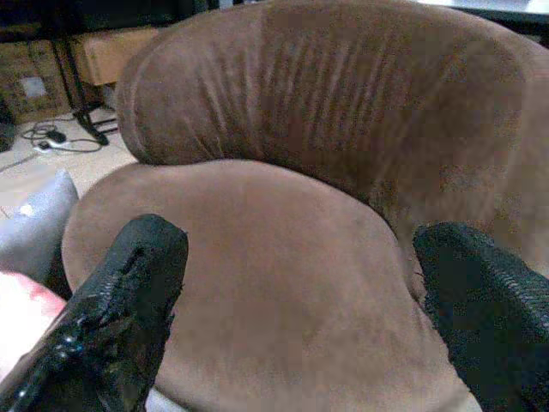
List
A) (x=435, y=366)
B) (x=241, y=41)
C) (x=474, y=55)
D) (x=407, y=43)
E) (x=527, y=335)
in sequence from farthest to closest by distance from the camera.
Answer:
1. (x=241, y=41)
2. (x=407, y=43)
3. (x=474, y=55)
4. (x=435, y=366)
5. (x=527, y=335)

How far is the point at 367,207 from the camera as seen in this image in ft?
2.17

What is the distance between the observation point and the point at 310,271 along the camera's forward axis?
19.40 inches

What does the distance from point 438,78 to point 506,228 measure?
283 millimetres

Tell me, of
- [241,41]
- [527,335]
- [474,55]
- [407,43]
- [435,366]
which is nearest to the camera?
[527,335]

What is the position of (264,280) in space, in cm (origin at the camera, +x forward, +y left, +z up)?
(47.4, 1.3, -10.7)

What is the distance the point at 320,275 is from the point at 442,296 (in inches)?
15.99

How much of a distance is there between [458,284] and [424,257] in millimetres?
19

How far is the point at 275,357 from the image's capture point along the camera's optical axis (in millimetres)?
391

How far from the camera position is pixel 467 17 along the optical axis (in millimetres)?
562

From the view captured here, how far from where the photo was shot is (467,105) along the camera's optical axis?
475 mm

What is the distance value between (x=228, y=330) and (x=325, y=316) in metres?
0.12

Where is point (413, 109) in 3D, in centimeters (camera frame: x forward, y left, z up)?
(56.9, -22.9, 15.1)

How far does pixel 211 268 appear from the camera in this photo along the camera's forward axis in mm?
487

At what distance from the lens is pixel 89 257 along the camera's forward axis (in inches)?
20.82

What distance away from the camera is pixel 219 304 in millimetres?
441

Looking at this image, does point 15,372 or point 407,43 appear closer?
point 15,372

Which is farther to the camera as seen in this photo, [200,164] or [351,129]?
[200,164]

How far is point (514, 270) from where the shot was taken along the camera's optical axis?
71 millimetres

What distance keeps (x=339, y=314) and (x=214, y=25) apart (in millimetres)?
627

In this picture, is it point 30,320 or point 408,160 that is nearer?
point 30,320

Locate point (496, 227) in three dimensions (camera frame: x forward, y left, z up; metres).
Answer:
(0.370, -0.237, -0.027)

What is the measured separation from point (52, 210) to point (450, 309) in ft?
2.38
